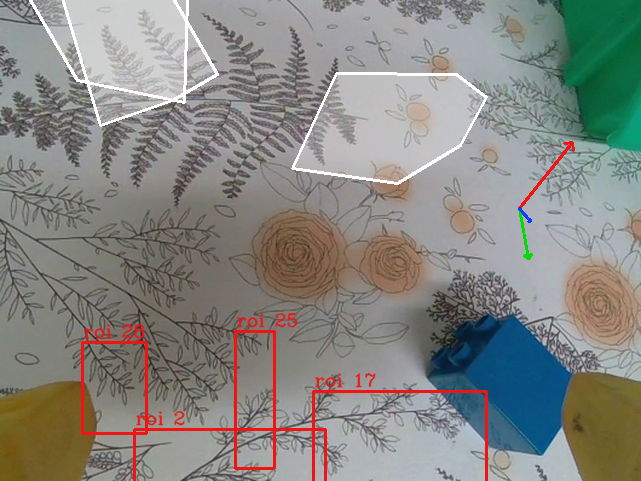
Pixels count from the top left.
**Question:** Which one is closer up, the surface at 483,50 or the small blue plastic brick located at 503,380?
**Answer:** small blue plastic brick located at 503,380

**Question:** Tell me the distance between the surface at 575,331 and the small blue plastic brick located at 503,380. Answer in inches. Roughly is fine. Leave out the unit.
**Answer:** 3

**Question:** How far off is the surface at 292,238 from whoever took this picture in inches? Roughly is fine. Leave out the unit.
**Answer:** 8

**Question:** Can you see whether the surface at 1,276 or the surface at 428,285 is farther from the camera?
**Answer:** surface at 428,285

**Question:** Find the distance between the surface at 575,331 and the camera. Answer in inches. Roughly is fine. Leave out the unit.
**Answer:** 9

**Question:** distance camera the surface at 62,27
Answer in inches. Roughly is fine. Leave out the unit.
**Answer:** 8

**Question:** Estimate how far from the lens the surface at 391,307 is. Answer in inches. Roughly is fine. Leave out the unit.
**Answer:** 8

